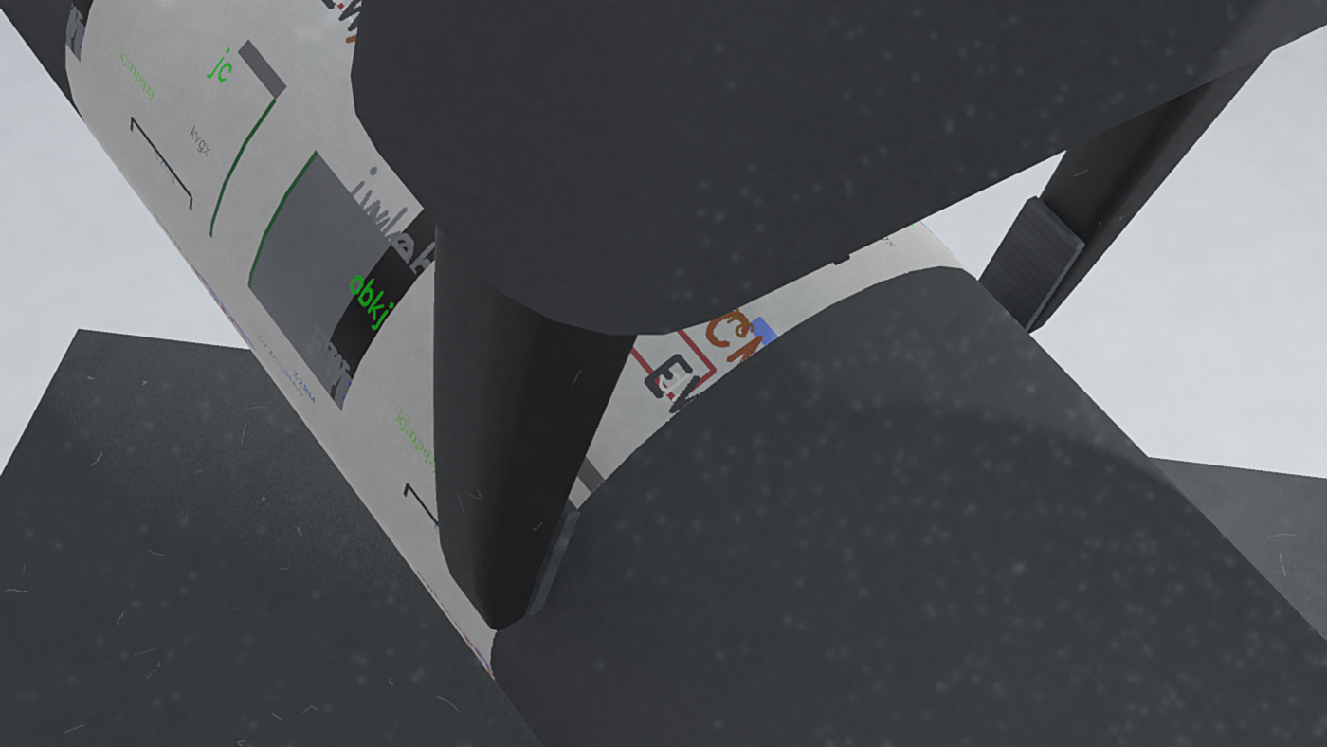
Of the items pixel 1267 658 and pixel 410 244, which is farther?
pixel 410 244

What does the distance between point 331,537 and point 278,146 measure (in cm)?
34.9

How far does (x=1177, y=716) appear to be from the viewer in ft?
0.621

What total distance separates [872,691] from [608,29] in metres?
0.104

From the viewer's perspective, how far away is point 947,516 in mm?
199

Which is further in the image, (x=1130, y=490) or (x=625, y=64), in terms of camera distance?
(x=1130, y=490)

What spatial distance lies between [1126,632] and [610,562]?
0.060m

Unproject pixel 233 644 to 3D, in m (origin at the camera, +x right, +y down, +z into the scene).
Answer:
(-0.134, 0.084, 0.542)

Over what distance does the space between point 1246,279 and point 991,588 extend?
162.6cm

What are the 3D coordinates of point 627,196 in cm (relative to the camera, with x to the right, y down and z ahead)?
(-0.3, -1.2, 12.1)

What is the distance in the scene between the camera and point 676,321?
13.3 centimetres

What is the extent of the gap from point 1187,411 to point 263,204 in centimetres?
148.1

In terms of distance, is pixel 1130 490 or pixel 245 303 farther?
pixel 245 303

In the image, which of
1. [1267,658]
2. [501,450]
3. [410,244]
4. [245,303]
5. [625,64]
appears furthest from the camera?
[245,303]

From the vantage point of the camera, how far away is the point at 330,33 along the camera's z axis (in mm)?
233

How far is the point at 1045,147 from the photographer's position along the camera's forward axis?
0.155 meters

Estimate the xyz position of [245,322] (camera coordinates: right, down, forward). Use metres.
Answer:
(-0.060, -0.007, 0.252)

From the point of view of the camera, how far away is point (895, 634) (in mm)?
194

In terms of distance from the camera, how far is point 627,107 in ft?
0.375

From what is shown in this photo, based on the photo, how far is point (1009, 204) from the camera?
1.800 meters

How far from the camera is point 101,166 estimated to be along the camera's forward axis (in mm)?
1864

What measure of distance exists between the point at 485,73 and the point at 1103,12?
0.052 m

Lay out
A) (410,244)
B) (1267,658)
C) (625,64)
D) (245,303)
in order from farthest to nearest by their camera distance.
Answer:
(245,303) > (410,244) > (1267,658) > (625,64)
